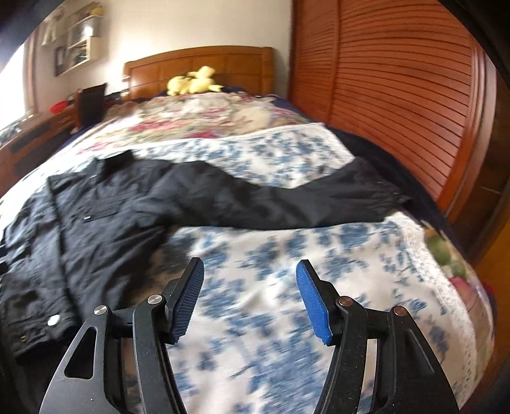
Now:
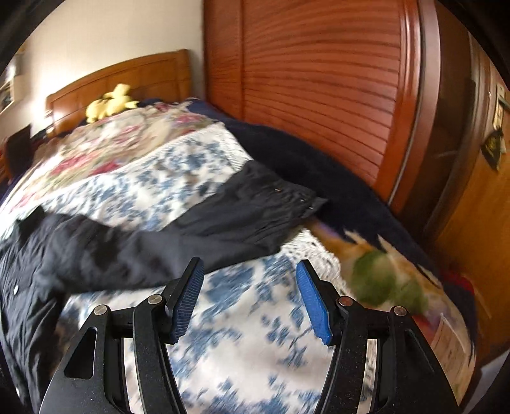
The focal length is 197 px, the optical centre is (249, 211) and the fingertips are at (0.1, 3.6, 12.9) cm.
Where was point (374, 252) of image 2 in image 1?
[438, 237]
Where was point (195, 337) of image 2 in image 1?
[334, 265]
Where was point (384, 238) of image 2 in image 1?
[444, 232]
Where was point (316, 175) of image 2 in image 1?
[400, 181]
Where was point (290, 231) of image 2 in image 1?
[389, 210]
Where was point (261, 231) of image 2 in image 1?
[374, 204]
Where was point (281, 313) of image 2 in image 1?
[391, 254]
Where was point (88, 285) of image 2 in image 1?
[216, 217]
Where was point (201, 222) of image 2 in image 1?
[328, 190]
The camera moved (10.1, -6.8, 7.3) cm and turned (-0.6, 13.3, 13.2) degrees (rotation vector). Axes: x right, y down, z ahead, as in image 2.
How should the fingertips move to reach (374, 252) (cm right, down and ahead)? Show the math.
In image 1: (438, 237)
Lens distortion: too large to triangulate
Estimated depth ≈ 17.6 cm
Right of the camera ≈ 13.2 cm
Down from the camera ≈ 4.4 cm
From the fingertips = (right, down, depth) − fingertips = (13.2, 4.4, 17.6) − (0.1, 3.6, 12.9) = (13.1, 0.8, 4.7) cm
Is that point where the fingertips would close? no
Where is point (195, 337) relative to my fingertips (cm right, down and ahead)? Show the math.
In image 1: (334, 265)
Lens distortion: too large to triangulate
Estimated depth ≈ 13.7 cm
Right of the camera ≈ -4.6 cm
Down from the camera ≈ 10.7 cm
From the fingertips = (right, down, depth) − fingertips = (-4.6, 10.7, 13.7) − (0.1, 3.6, 12.9) = (-4.7, 7.1, 0.8) cm
Is that point where the fingertips would close? no
